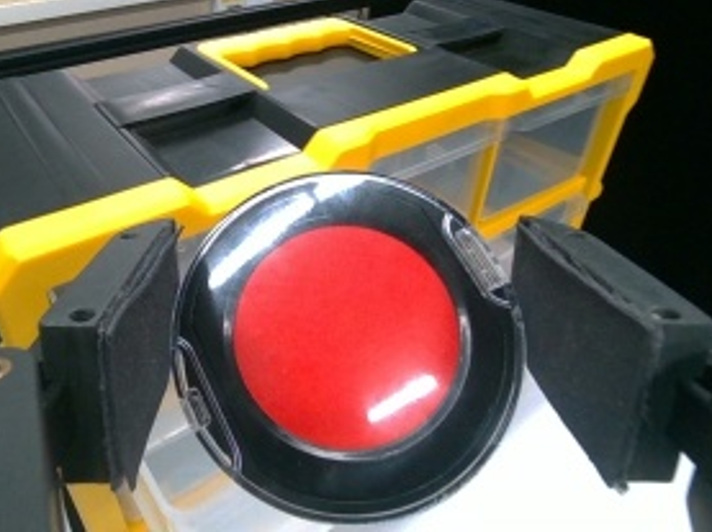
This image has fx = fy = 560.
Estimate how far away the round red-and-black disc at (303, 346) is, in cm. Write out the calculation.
Real size: about 5.1 cm
Edges: (181, 346), (523, 346)
Apparent size = 523 - 181 = 342 px
Depth = focal length * real size / apparent size = 560 * 5.1 / 342 = 8.4 cm
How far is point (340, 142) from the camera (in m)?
0.231
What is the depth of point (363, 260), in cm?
8.7
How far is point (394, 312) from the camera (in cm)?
8.5
